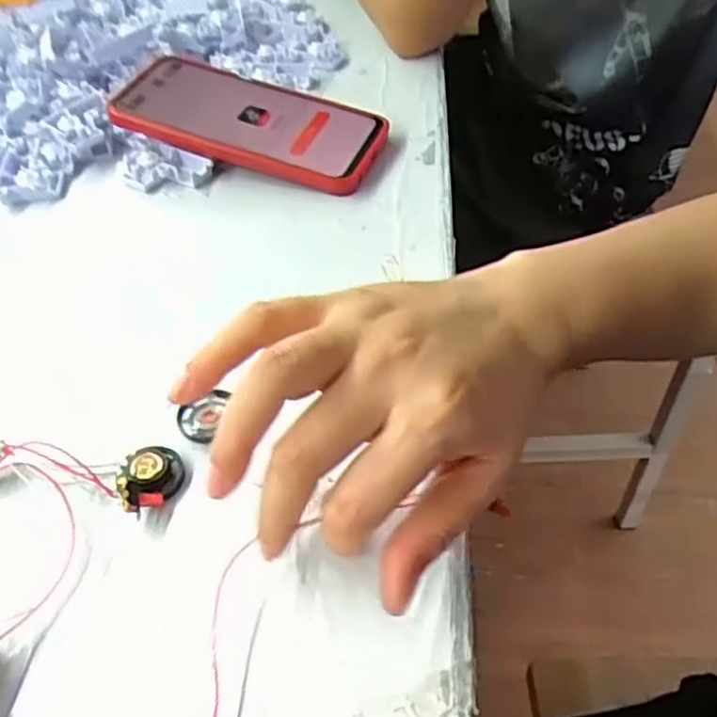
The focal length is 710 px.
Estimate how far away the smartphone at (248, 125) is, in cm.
44.5
